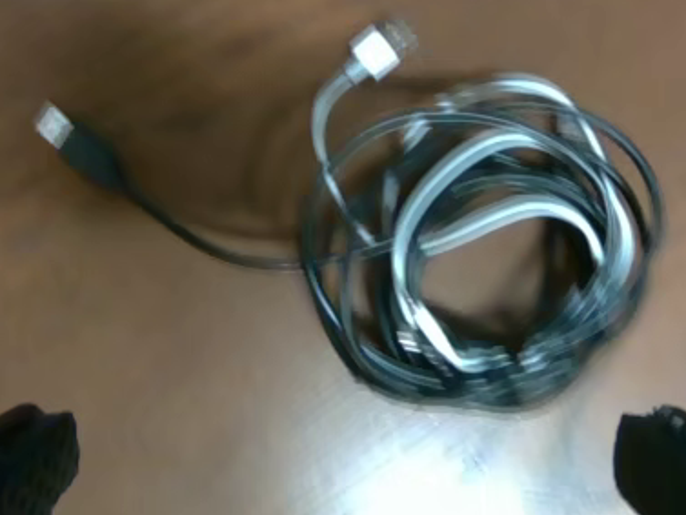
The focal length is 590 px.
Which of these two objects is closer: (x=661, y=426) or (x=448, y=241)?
(x=661, y=426)

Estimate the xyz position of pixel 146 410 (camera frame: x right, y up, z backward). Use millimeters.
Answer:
(-81, -63, -248)

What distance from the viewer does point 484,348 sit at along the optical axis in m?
0.246

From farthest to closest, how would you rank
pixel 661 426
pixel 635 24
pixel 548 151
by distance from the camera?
pixel 635 24 → pixel 548 151 → pixel 661 426

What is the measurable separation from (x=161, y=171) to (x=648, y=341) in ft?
0.740

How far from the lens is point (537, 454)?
0.842ft

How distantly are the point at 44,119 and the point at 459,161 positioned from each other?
0.174 meters

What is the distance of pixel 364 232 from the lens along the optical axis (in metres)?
0.254

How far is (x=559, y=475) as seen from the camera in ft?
0.843

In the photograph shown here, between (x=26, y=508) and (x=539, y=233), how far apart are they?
0.222 meters

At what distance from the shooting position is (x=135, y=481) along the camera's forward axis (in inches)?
9.71

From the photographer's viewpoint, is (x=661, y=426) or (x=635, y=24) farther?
(x=635, y=24)

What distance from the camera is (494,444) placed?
25.6 cm

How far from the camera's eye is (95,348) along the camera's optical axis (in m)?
0.247

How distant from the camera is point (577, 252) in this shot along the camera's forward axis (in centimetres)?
26.0

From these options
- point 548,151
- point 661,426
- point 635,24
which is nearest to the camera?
point 661,426

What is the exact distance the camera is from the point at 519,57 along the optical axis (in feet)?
0.858

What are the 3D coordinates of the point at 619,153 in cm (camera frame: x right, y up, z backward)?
(12.5, 4.7, -26.3)

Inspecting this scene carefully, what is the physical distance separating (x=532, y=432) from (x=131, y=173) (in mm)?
204

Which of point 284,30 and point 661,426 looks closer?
point 661,426

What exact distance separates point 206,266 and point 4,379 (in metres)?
0.094

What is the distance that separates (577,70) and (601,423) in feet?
0.517

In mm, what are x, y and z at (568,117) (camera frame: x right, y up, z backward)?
(101, 63, -261)
